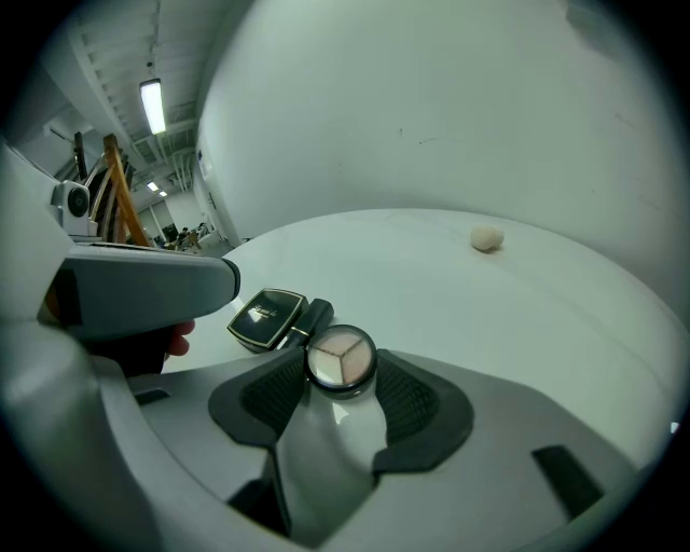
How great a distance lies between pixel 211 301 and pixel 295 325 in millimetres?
79

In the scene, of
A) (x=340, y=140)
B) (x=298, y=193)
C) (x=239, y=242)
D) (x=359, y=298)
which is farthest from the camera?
(x=239, y=242)

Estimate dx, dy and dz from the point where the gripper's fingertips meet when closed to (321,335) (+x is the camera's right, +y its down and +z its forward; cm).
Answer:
(-0.7, -0.9, -0.1)

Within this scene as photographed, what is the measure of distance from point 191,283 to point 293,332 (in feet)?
0.299

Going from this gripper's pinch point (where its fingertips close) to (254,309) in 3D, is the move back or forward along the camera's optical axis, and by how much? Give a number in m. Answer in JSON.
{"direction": "forward", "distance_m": 0.044}

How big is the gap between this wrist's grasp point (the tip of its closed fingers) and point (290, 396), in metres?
0.042

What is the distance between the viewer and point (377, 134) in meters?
0.393

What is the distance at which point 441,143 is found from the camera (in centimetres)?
30.7

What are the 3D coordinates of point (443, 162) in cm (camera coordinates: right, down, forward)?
(25.7, -27.9, 32.9)

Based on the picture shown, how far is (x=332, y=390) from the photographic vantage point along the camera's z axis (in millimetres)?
84

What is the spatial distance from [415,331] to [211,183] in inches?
120.69

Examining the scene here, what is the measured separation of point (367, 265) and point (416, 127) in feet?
1.358

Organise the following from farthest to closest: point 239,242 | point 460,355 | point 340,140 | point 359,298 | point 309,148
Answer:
point 239,242 > point 309,148 > point 340,140 > point 359,298 > point 460,355

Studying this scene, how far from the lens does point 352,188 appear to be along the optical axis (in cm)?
55.3

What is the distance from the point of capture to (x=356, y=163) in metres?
0.490

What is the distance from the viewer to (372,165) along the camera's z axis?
46.0 centimetres

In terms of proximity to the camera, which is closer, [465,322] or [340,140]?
[465,322]

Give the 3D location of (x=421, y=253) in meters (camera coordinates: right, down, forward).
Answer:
(0.115, -0.026, 0.224)

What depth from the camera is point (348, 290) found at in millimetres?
188

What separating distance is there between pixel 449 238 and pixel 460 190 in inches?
8.28

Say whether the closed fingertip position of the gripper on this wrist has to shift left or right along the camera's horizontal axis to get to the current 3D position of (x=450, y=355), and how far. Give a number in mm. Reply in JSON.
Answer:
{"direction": "right", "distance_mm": 89}

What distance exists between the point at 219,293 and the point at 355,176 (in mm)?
579

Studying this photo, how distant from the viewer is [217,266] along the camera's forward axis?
0.062m

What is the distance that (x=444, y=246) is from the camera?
0.231 meters

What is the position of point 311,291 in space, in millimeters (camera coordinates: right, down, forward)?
(-39, 25, 198)

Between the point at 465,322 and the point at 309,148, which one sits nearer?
the point at 465,322
